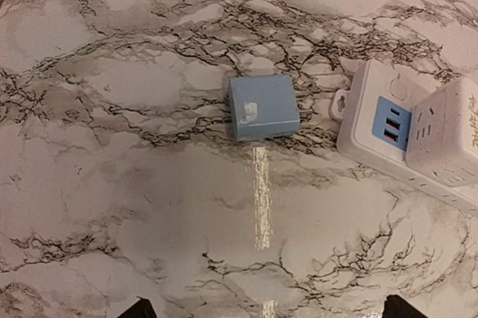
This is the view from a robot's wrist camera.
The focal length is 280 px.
- Is the power strip at 377,83 to the left or right of the white cube plug at 459,132 in the image?
= left
- In terms of distance from the camera, is the power strip at 377,83 closer or farther than the white cube plug at 459,132?
= farther
- Image-space vertical direction needed to move the white cube plug at 459,132 onto the power strip at 377,83: up or down?
= up
